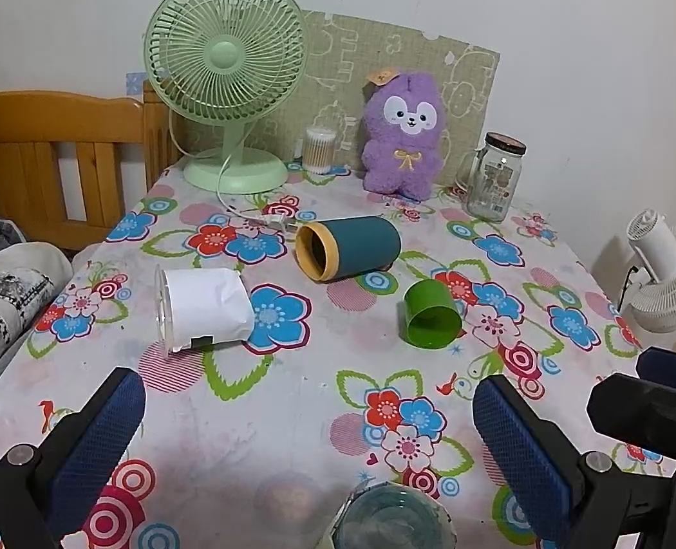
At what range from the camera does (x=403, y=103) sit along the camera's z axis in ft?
1.983

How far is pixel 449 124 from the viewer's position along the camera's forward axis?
2.264 feet

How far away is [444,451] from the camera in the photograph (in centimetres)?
27.8

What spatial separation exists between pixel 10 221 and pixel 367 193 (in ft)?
2.750

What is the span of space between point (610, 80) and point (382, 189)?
1.893ft

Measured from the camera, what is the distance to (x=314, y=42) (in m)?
0.600

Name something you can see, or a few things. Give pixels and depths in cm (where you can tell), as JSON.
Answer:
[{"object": "swab box", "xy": [320, 150], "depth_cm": 66.9}, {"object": "floral tablecloth", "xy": [239, 420], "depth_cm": 27.3}, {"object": "green fan", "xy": [228, 79], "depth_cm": 43.9}, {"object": "purple plush", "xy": [406, 132], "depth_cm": 60.5}, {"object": "glass jar", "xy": [496, 176]}]

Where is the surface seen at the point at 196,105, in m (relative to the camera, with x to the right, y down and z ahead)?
(-0.185, -0.223, 0.463)

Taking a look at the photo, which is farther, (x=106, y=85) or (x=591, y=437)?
(x=106, y=85)

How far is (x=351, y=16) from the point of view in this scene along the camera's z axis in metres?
0.574

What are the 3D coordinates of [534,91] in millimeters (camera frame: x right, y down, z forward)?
(391, -350, 646)

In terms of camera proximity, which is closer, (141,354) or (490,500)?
(490,500)

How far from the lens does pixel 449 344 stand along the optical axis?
1.219 ft

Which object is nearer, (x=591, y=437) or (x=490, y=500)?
(x=490, y=500)

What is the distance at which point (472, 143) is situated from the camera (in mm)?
711

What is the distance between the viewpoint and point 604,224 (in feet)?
2.668

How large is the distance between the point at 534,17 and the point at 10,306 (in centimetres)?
98.8

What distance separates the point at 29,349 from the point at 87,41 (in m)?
0.619
